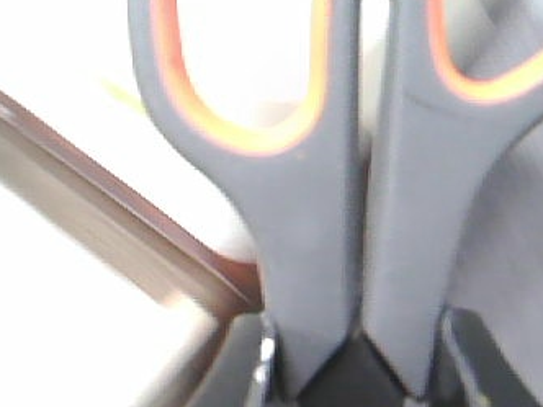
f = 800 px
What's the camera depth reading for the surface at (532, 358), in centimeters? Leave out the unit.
49.1
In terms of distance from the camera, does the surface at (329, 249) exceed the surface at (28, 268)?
No
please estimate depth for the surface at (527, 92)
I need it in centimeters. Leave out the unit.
11.2
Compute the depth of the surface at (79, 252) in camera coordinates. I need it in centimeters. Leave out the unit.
33.2
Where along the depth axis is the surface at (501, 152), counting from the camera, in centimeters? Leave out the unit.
11.3
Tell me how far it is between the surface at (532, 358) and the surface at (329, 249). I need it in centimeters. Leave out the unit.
41.9
